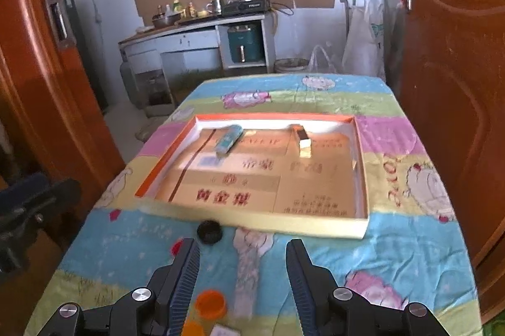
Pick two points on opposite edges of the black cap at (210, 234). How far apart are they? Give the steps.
Real size ≈ 3.2 cm
Edge pixels: (202, 221), (216, 243)
Size in the image = √((216 - 202)² + (243 - 221)²) = 26 px
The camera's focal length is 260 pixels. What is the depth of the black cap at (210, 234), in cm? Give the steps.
Depth = focal length × real size / size in the image = 260 × 3.2 / 26 = 32.0 cm
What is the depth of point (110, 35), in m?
2.148
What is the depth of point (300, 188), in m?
0.334
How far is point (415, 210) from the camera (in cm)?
27.6
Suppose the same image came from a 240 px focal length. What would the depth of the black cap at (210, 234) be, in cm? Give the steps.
Depth = focal length × real size / size in the image = 240 × 3.2 / 26 = 29.5 cm
